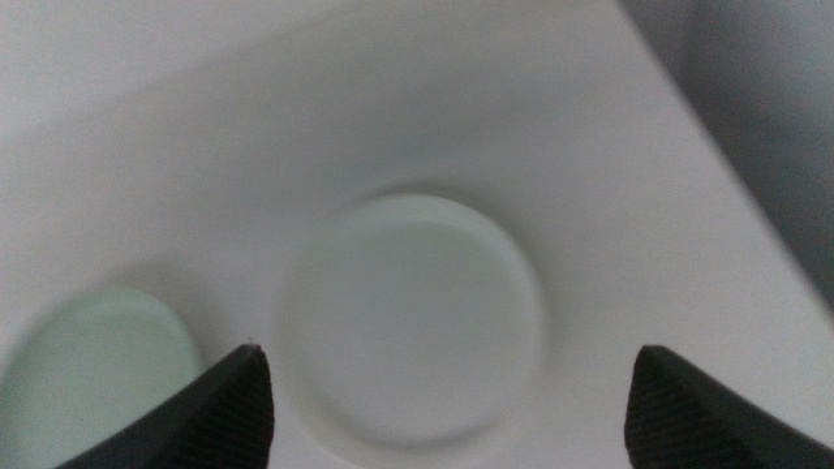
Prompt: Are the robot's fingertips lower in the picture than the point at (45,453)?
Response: No.

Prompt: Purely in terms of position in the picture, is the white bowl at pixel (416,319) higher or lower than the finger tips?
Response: Higher.

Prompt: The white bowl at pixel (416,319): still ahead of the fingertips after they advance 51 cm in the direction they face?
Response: No.

